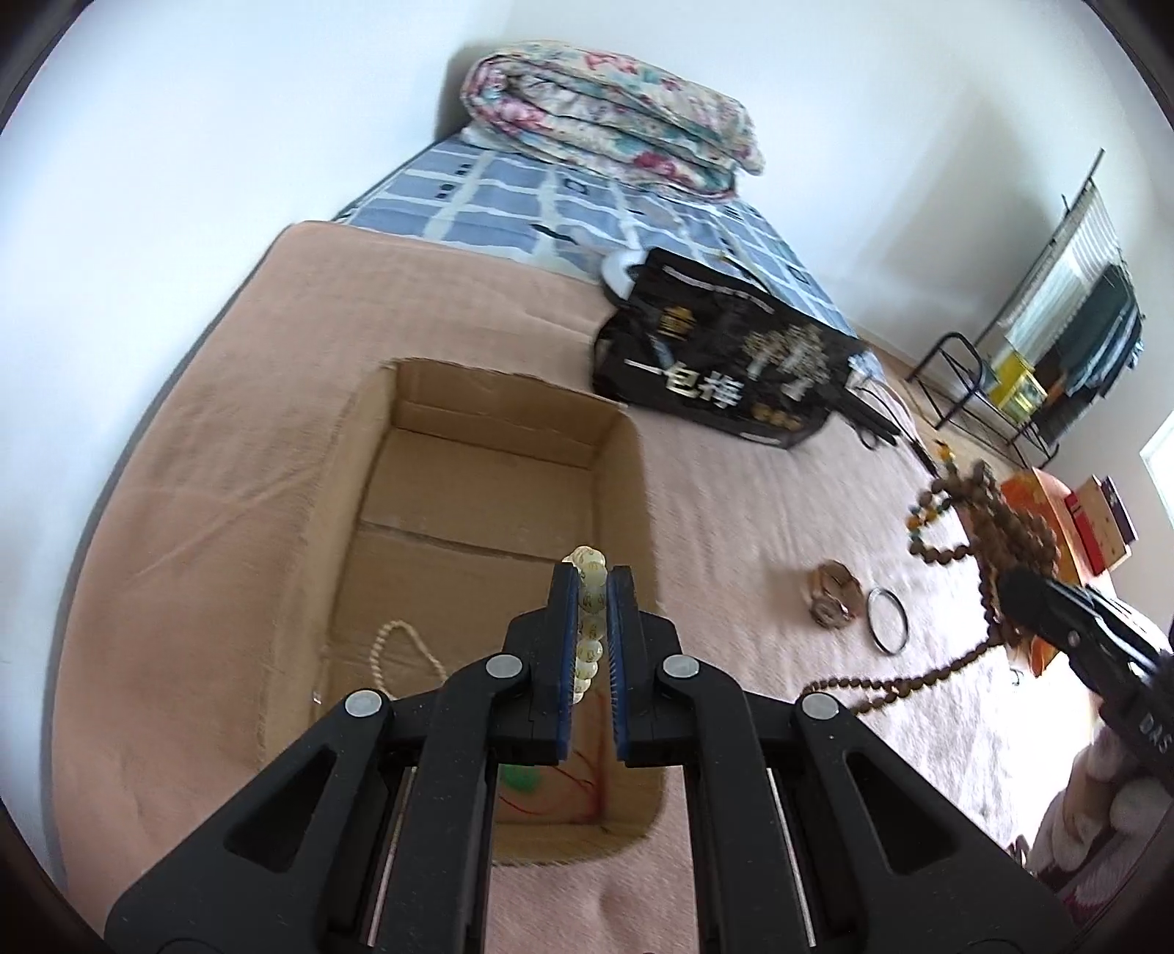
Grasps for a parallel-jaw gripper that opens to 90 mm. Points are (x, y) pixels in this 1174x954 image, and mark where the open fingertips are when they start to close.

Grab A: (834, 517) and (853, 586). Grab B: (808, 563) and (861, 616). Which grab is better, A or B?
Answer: B

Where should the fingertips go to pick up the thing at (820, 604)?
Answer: [[812, 555], [853, 634]]

